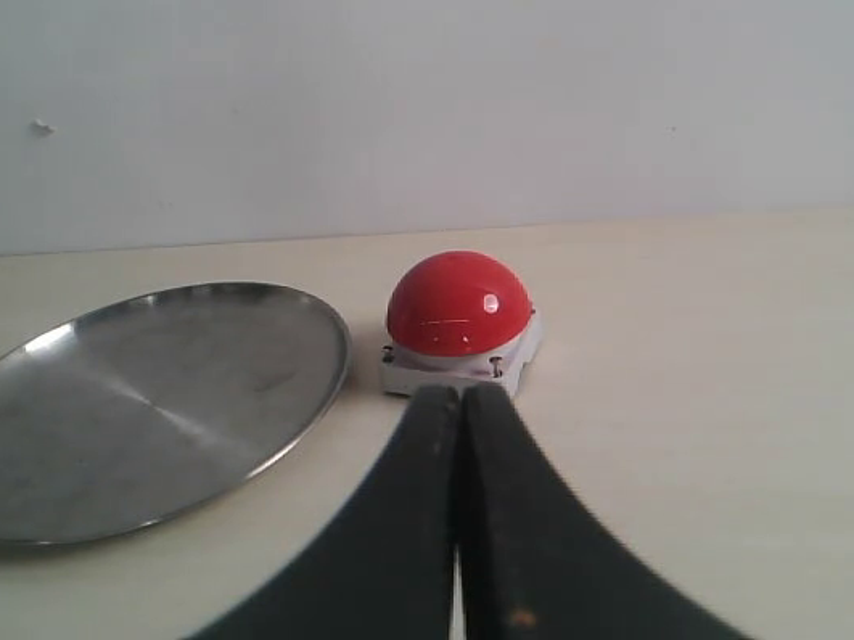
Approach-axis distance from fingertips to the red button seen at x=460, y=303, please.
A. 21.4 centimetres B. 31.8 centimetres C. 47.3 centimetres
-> B
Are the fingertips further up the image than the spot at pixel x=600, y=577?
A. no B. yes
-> B
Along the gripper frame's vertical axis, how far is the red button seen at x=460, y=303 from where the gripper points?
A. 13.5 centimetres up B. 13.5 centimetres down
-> B
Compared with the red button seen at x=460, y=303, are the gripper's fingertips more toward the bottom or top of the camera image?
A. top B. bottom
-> B
